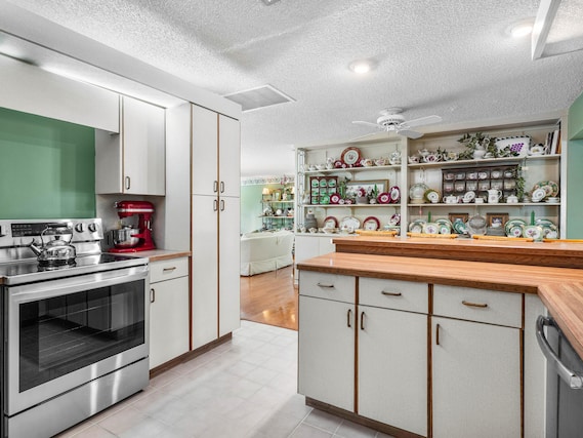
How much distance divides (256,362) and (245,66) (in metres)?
2.36

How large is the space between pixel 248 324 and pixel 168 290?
1287 mm

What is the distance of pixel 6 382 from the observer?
1586mm

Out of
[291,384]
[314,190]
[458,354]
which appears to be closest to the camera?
[458,354]

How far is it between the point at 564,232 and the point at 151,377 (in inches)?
174

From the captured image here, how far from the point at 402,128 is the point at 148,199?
2.67 meters

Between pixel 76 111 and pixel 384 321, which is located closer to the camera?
pixel 384 321

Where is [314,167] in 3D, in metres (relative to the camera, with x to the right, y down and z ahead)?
(0.37, -0.84, 5.35)

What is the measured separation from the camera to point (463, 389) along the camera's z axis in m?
1.51

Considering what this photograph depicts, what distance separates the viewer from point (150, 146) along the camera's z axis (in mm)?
2638

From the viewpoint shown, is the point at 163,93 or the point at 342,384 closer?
the point at 342,384

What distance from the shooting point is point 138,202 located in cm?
265

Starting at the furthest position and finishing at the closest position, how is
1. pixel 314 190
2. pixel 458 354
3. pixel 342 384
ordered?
pixel 314 190 > pixel 342 384 > pixel 458 354

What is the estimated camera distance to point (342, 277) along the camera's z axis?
71.5 inches

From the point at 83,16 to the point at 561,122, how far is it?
4.67 m

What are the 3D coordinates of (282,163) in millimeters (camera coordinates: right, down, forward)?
(-212, -1308, 7745)

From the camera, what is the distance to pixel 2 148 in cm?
208

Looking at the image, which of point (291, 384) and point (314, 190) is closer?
point (291, 384)

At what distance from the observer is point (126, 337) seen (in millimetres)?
2124

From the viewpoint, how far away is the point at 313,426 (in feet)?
5.99

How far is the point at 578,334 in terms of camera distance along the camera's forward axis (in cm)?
87

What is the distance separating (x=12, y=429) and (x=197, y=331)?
4.13 ft

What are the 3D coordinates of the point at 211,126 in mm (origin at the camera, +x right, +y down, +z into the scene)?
(-682, -789, 2809)
